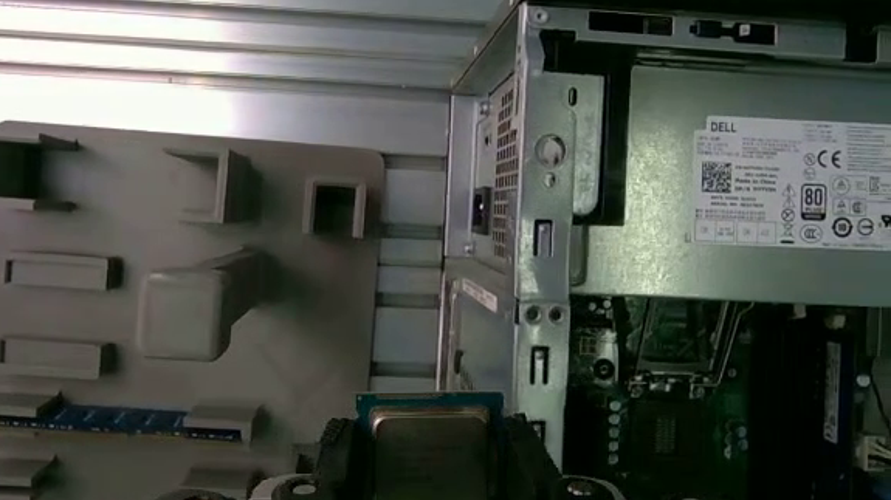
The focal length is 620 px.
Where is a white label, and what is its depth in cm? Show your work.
Position in the image: (778, 183)
Edge pixels: (790, 247), (795, 121)
Span in pixels = √((795 − 790)² + (247 − 121)²) = 126 px
Actual span ≈ 4.2 cm
Depth = focal length × actual span ÷ span in pixels = 620 × 4.2 ÷ 126 = 20.7 cm
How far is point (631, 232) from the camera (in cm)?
19.9
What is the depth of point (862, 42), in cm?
19.5
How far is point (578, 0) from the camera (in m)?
0.188
